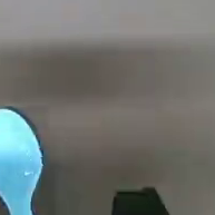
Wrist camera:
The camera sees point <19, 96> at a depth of 224 millimetres.
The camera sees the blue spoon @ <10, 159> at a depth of 228 millimetres.
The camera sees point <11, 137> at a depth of 226 millimetres.
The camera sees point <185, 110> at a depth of 234 millimetres.
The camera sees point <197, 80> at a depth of 230 millimetres.
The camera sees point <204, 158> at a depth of 243 millimetres.
